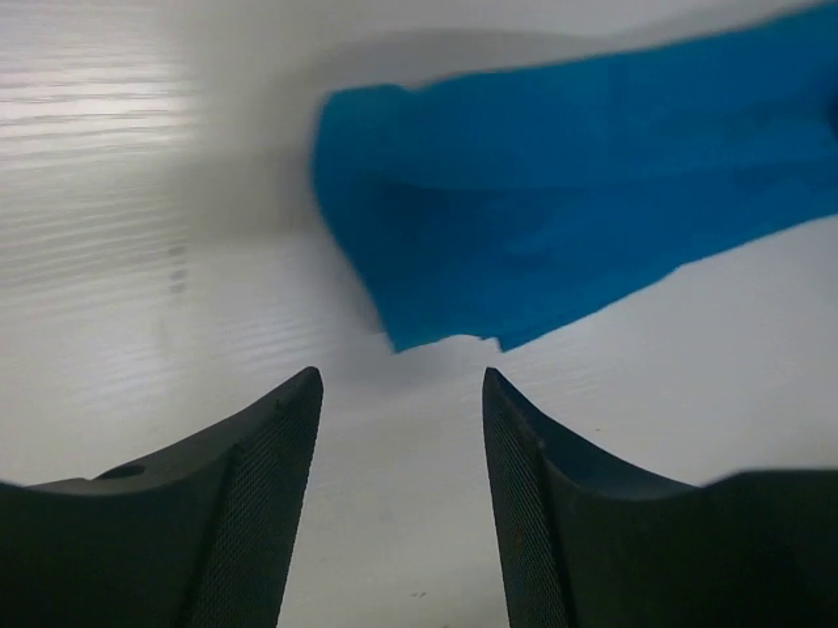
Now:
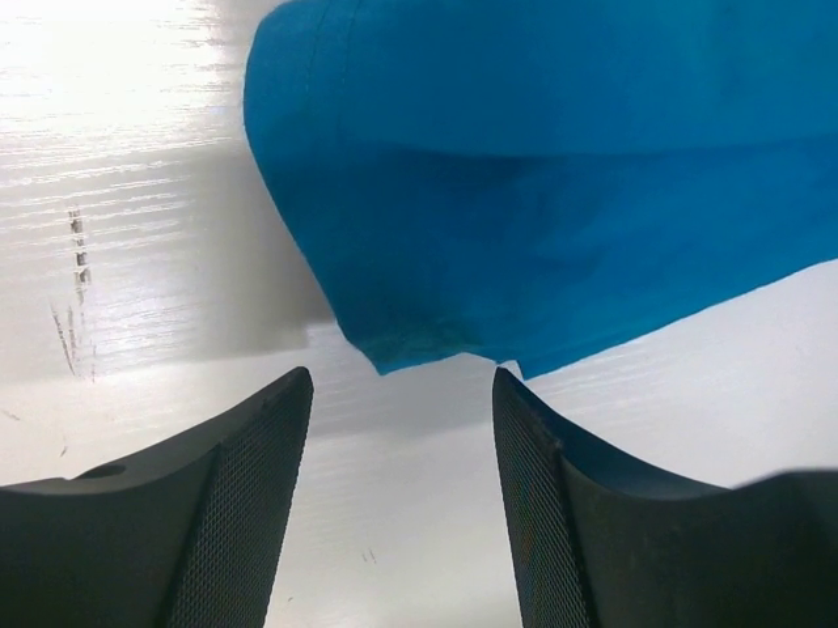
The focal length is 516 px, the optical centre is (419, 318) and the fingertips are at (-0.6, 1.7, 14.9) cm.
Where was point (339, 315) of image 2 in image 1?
[371, 305]
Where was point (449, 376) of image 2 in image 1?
[447, 352]
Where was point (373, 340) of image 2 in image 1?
[394, 325]
